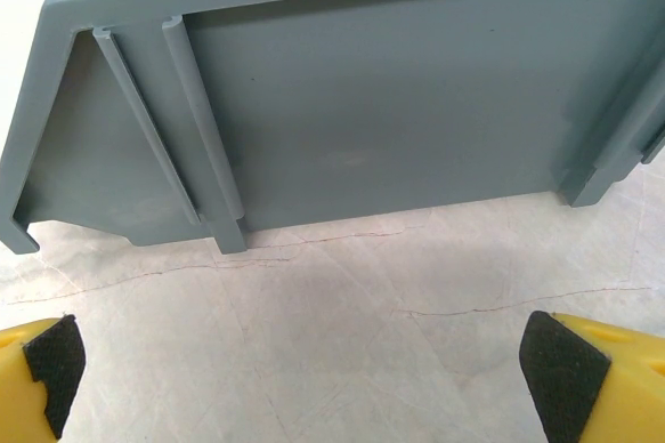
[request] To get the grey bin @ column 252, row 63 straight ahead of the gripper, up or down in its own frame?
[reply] up
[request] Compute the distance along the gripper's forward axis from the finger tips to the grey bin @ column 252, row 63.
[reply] 4.5 centimetres
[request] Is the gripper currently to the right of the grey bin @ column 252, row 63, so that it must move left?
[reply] yep
